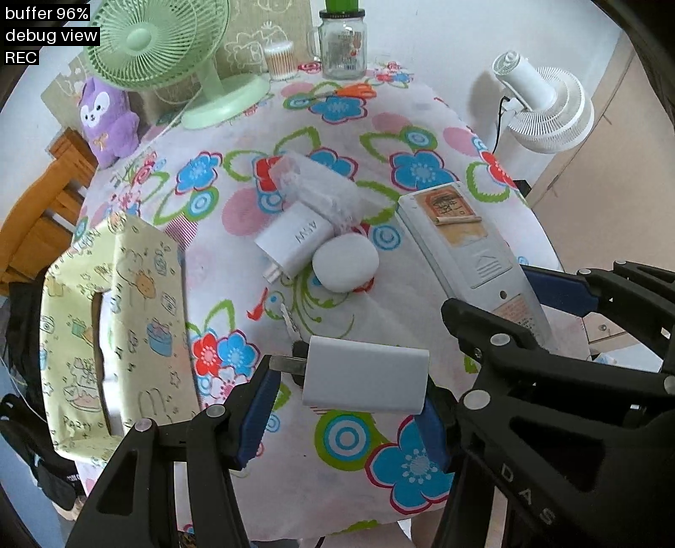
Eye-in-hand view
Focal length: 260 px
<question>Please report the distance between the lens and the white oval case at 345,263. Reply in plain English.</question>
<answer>From the lens, the white oval case at 345,263 is about 21.1 cm away.</answer>
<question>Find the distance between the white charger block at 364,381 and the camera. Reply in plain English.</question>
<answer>In camera coordinates, the white charger block at 364,381 has a depth of 8.7 cm.</answer>
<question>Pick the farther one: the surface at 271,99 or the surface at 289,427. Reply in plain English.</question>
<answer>Out of the surface at 271,99 and the surface at 289,427, the one further from the camera is the surface at 271,99.</answer>
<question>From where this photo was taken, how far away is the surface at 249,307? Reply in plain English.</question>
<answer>Seen from the camera, the surface at 249,307 lies at a depth of 22.2 cm.</answer>
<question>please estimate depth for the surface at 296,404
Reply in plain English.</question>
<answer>In camera coordinates, the surface at 296,404 has a depth of 19.5 cm.</answer>
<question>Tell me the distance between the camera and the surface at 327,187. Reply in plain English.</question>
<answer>The depth at the surface at 327,187 is 20.1 cm.</answer>
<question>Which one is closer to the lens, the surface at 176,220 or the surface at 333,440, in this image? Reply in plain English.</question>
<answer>From the camera's viewpoint, the closer of the surface at 176,220 and the surface at 333,440 is the surface at 333,440.</answer>
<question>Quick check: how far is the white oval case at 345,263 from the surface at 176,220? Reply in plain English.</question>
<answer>The surface at 176,220 lies at a distance from the white oval case at 345,263 of about 21.8 cm.</answer>
